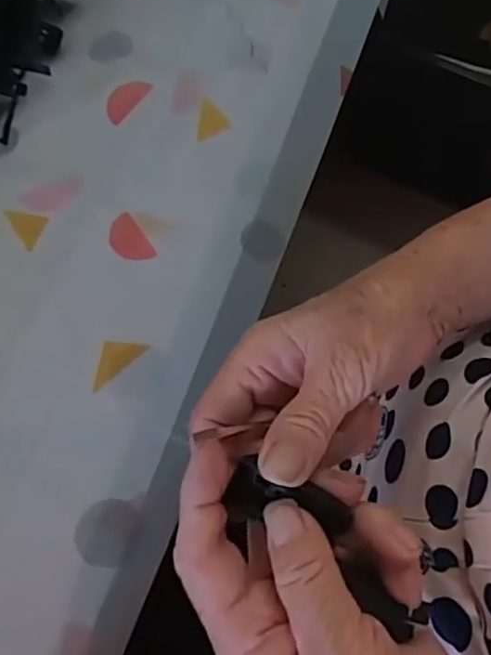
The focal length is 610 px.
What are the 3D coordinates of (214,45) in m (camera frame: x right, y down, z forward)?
(-0.020, -0.208, 0.447)

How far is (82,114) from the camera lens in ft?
1.468

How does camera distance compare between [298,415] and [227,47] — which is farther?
[227,47]

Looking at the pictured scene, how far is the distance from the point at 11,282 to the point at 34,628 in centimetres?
19.2

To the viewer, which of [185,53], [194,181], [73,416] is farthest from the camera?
[185,53]

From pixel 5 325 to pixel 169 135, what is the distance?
0.159 meters

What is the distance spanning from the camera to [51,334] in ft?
1.270

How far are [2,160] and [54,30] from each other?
11.0 cm

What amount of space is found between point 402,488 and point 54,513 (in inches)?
7.00

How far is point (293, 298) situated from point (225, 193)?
618mm

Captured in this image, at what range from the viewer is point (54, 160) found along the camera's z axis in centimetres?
43.2

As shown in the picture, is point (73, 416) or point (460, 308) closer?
point (460, 308)

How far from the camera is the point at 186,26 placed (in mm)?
457

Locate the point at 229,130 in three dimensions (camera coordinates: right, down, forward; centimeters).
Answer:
(-0.8, -13.6, 41.9)

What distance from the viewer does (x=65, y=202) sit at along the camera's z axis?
420 mm

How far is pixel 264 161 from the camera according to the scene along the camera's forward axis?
410 mm

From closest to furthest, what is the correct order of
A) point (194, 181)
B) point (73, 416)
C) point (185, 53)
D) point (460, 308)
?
1. point (460, 308)
2. point (73, 416)
3. point (194, 181)
4. point (185, 53)

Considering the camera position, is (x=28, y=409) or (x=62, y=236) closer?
(x=28, y=409)

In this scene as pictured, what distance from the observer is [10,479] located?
0.357 metres

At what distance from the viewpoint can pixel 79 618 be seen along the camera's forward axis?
1.077ft

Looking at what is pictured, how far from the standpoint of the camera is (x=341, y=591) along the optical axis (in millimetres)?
217

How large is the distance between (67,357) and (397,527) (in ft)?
0.723

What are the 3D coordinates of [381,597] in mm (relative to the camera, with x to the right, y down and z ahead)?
(55, 105, 246)
